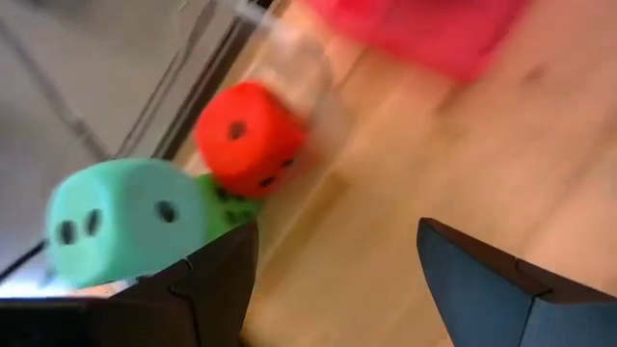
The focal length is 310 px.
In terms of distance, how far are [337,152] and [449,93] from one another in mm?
114

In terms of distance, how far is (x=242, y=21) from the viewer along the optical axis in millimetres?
360

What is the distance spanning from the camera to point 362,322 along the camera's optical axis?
0.938 feet

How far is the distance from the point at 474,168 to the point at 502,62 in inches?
3.67

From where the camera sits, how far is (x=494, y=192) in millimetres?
255

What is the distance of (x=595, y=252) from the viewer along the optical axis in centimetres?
22.6

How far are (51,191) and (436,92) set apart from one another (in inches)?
92.75

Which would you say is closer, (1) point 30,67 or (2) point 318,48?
(2) point 318,48

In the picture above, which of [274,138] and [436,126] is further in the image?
[436,126]

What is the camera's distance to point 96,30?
6.114 ft

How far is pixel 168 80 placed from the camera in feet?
5.257

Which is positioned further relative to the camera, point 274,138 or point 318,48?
point 318,48

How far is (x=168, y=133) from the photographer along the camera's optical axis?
1.255 ft

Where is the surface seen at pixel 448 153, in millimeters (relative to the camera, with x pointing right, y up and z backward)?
(120, 20, -272)

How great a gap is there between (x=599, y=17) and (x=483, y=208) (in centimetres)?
17.1

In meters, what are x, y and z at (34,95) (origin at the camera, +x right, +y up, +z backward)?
(-1.842, 0.535, -2.054)

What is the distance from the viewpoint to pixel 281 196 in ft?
1.078
